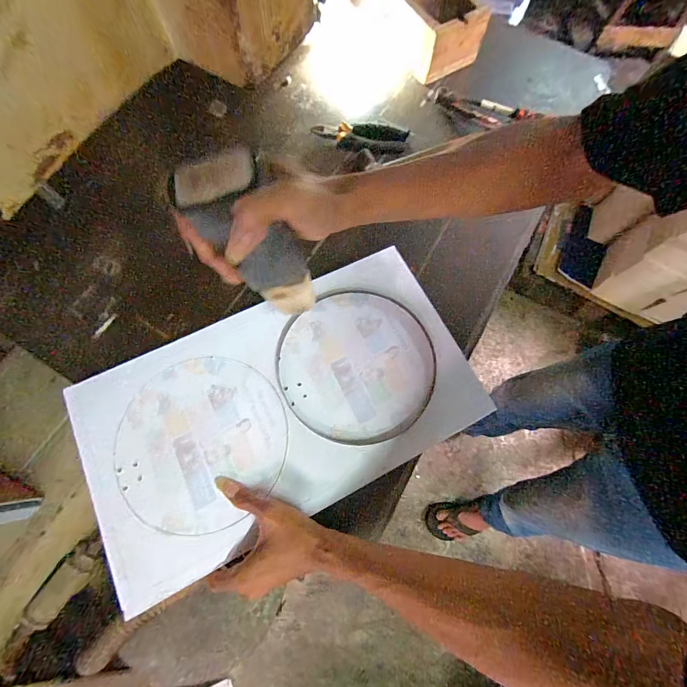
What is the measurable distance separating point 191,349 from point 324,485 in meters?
0.235

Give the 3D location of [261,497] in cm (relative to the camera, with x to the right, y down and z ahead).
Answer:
(-9.0, 17.1, 35.5)

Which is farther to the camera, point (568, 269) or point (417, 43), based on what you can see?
point (568, 269)

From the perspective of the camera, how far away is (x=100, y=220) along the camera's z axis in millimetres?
409

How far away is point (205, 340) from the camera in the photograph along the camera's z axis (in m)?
0.416

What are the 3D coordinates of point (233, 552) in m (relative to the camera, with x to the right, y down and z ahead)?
(-0.118, 0.224, 0.345)

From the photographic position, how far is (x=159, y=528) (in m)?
0.350

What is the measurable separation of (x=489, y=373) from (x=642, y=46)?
2.062 meters

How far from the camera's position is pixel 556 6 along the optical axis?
5.242ft

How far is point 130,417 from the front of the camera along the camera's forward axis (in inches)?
15.02

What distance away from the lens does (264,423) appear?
0.386m

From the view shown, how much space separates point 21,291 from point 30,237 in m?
0.066

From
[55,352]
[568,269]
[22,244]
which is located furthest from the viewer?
[568,269]

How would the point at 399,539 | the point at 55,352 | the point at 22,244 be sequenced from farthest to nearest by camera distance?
the point at 399,539, the point at 55,352, the point at 22,244

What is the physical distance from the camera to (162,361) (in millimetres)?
402

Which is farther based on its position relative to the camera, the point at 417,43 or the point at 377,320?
the point at 417,43

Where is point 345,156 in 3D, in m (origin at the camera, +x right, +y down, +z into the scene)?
(0.004, -0.299, 0.517)

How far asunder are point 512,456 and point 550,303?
1.962ft

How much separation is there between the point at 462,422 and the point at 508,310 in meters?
0.487

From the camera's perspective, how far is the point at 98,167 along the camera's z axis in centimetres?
37.4

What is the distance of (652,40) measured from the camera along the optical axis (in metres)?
1.751

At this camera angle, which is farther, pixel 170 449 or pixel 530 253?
pixel 530 253

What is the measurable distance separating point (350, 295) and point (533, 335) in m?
1.106
